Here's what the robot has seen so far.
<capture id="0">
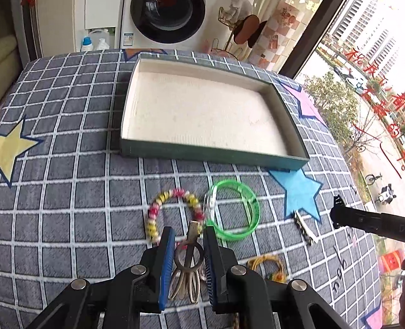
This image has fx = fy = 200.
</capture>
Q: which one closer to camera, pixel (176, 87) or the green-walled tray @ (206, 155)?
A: green-walled tray @ (206, 155)
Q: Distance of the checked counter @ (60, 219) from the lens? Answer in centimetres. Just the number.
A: 17.0
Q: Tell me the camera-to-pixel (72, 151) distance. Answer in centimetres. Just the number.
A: 21.7
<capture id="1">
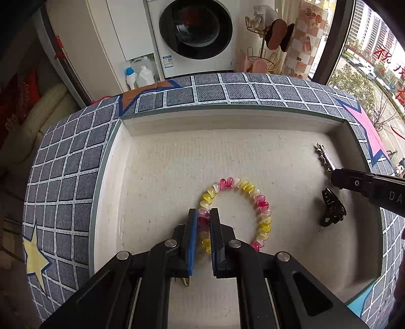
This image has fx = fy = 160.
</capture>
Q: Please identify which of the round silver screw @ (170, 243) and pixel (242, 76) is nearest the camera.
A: round silver screw @ (170, 243)
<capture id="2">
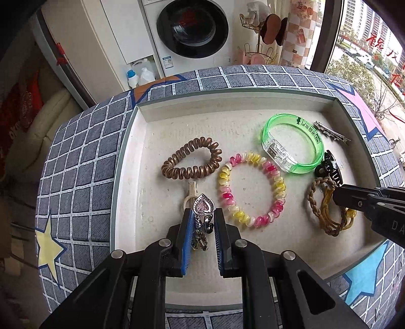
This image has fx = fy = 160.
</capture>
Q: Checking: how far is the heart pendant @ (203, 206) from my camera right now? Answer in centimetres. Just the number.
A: 13.2
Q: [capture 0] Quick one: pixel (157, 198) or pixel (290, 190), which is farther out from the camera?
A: pixel (290, 190)
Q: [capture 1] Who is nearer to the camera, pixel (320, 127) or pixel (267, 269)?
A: pixel (267, 269)
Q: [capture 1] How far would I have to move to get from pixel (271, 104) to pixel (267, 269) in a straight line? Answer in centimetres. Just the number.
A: 20.1
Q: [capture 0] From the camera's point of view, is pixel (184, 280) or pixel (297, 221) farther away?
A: pixel (297, 221)
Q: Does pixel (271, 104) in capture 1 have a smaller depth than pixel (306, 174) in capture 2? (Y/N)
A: N
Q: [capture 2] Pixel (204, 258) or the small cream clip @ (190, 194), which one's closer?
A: pixel (204, 258)
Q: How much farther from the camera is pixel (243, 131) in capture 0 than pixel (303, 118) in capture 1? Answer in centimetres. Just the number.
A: 17.2
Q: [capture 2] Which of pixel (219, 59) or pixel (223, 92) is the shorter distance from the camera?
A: pixel (223, 92)
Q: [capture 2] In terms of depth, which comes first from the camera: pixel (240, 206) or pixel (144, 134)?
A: pixel (240, 206)
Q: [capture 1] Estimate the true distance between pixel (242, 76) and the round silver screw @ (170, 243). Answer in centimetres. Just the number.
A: 25.2
